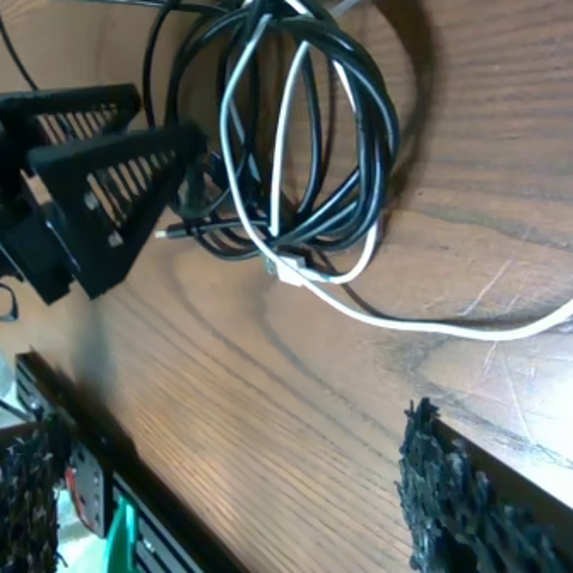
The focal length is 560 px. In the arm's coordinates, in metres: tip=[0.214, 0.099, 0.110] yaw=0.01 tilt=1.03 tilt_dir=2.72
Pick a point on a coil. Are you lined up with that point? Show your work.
Coil: pixel (315, 127)
Going straight down, the gripper lands at: (561, 382)
Offset right in the image ≈ -0.098 m
Offset up in the image ≈ 0.090 m
Image right, in the arm's axes = (cos(yaw), sin(yaw)) = (cos(0.01), sin(0.01)) = (1.000, 0.010)
Image up, in the arm's axes = (-sin(yaw), cos(yaw)) = (-0.010, 1.000)
Move = offset right × image right + offset up × image up = -0.098 × (1.000, 0.010) + 0.090 × (-0.010, 1.000) = (-0.099, 0.089) m
New position = tip + move = (0.214, 0.099) + (-0.099, 0.089) = (0.115, 0.188) m
Distance to move = √((-0.099)² + 0.089²) = 0.133 m
Lined up (within 0.02 m)? 0.133 ≥ 0.02, so no
